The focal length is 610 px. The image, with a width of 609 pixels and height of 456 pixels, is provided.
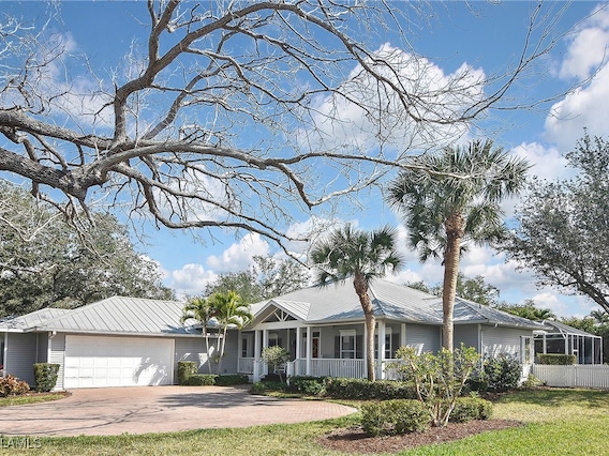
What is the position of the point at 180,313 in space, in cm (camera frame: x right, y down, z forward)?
(-613, 422, 3025)

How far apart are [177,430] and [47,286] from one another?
21.5 metres

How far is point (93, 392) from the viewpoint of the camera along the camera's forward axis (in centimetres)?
2315

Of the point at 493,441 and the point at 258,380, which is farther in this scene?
the point at 258,380

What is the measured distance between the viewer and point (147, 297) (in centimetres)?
3811

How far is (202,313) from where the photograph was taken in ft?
88.0

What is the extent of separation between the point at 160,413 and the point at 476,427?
842 cm

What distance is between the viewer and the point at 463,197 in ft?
61.5

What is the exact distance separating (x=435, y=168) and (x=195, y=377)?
2184cm

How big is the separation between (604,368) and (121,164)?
22142mm

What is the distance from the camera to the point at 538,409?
16.7 metres

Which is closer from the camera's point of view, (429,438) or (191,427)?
(429,438)

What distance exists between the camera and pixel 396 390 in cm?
1908

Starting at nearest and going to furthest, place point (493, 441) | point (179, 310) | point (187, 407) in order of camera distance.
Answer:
1. point (493, 441)
2. point (187, 407)
3. point (179, 310)

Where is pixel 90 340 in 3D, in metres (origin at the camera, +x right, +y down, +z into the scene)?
(-8.82, 4.66, 25.24)

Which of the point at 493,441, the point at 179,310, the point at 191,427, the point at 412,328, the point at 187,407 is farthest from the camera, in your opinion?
the point at 179,310

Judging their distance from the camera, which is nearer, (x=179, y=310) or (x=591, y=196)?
(x=591, y=196)

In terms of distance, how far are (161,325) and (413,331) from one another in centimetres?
1129

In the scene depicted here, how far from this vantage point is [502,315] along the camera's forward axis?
83.5ft

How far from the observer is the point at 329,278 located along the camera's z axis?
868 inches

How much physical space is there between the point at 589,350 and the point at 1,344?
105 feet

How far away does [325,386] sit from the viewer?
2179cm

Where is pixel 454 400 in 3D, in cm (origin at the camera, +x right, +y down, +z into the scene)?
(307, 355, 1247)
